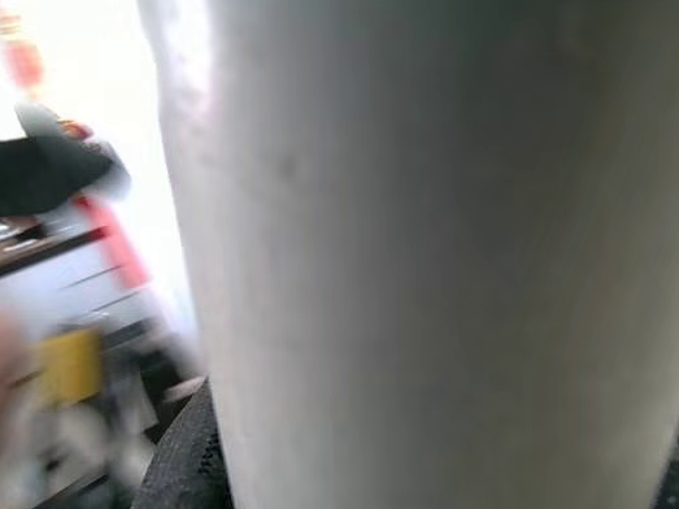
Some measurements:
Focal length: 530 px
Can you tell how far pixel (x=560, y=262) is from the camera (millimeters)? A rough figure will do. 46mm
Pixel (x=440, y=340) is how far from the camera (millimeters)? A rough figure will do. 50mm
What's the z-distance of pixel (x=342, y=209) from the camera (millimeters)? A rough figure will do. 47mm
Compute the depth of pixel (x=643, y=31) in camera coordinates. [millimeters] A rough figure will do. 40mm
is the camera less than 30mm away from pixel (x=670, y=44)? No
